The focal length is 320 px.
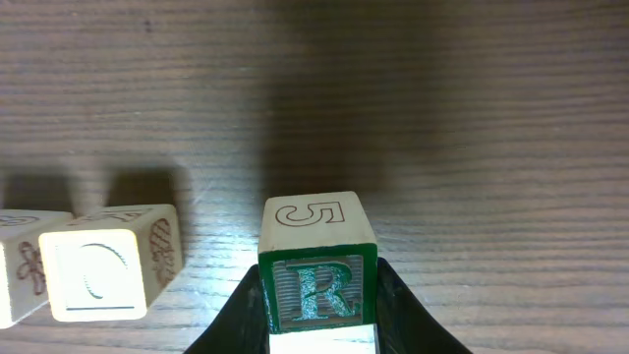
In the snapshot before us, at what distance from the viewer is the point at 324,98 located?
11.7 centimetres

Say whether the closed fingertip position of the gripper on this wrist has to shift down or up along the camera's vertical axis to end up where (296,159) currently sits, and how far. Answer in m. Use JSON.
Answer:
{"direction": "up", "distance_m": 0.041}

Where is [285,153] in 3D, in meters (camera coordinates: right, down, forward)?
(-0.010, -0.008, 0.120)

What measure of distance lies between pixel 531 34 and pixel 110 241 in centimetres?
15.6

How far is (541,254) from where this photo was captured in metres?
0.125

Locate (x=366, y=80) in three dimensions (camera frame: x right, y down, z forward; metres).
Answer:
(0.020, -0.035, 0.115)

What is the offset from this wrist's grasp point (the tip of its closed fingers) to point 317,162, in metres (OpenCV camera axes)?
(0.003, -0.040, 0.025)

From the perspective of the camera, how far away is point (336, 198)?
0.324ft

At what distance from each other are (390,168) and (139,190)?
0.097 metres

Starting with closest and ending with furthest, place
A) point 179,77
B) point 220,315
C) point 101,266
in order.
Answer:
point 220,315, point 101,266, point 179,77

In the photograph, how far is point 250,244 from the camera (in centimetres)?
12.5

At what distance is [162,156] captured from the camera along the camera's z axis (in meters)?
0.120

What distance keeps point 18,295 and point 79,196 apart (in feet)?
0.123

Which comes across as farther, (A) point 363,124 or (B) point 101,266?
(A) point 363,124

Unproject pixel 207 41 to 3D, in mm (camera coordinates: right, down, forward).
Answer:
(-37, -48, 114)

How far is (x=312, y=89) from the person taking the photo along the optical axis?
0.116m

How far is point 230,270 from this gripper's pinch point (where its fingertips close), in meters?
0.046

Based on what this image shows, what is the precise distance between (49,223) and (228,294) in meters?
0.069

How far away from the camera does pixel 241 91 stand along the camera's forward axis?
0.382ft

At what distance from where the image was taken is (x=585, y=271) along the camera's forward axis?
126 mm

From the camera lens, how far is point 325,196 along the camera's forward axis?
3.93 inches

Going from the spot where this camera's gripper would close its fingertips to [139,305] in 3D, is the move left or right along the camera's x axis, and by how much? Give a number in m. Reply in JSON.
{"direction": "left", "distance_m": 0.053}

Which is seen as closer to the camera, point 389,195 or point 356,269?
point 356,269

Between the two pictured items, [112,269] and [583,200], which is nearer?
[112,269]

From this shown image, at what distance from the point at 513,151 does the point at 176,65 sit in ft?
0.423

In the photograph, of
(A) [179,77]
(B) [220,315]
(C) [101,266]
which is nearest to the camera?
(B) [220,315]
